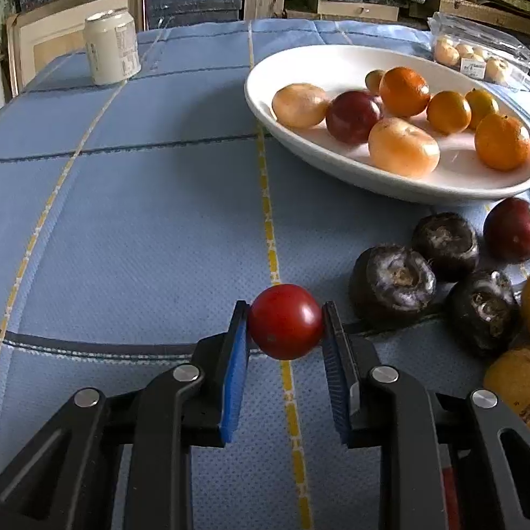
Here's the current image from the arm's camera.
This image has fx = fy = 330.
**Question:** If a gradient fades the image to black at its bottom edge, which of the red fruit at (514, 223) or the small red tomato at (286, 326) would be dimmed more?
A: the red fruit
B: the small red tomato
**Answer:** B: the small red tomato

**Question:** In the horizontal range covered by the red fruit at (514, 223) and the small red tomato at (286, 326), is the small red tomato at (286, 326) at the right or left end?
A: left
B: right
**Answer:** A: left

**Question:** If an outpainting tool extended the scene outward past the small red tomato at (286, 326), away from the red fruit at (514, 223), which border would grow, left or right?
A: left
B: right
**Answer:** A: left

